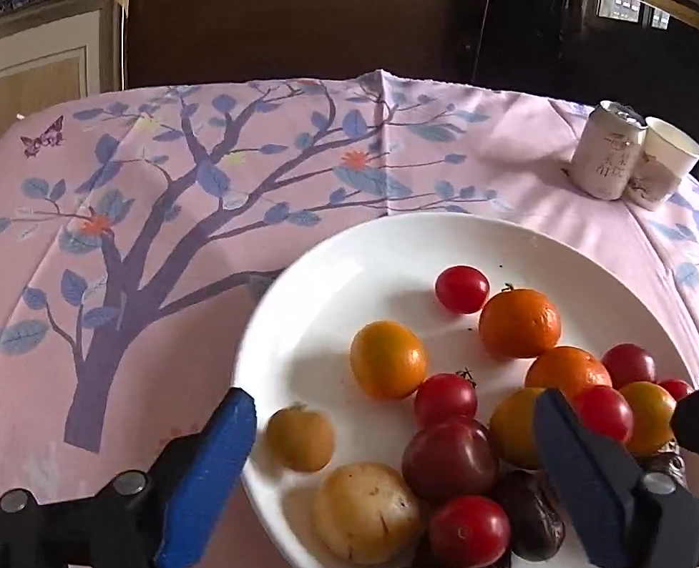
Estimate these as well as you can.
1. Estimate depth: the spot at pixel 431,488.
15.4cm
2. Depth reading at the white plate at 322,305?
23.8cm
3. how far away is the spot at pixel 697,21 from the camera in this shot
87.0cm
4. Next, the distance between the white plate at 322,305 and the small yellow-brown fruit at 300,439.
8.5cm
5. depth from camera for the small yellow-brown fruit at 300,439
17.0cm
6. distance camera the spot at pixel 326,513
15.2cm
